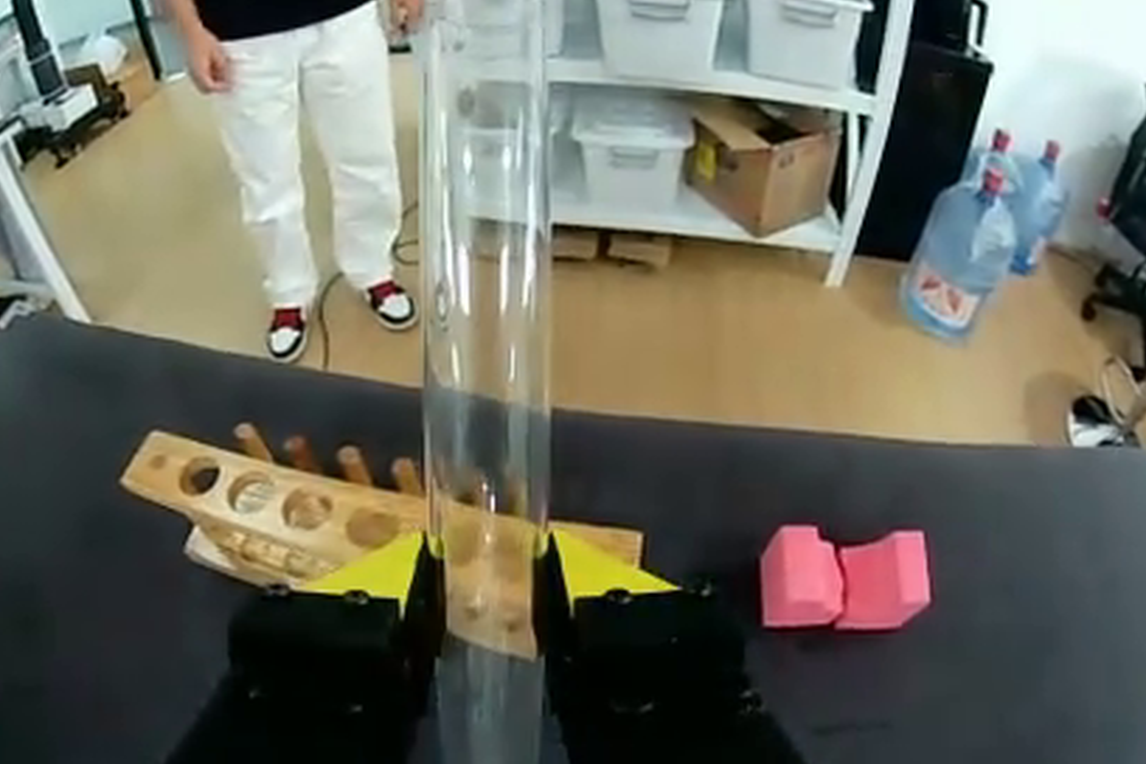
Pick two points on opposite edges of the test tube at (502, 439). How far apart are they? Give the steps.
Physical size ~ 2.0 cm
Edge pixels: (425, 439), (549, 439)
Size in pixels = 549 - 425 = 124 px
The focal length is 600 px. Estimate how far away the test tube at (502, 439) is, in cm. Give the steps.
Distance = focal length * physical size / size in pixels = 600 * 2.0 / 124 = 9.7 cm
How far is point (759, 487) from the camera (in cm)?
31.4
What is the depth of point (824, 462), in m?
0.320
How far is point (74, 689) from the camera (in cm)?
22.4
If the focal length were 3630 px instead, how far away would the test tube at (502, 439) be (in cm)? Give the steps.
Distance = focal length * physical size / size in pixels = 3630 * 2.0 / 124 = 58.5 cm
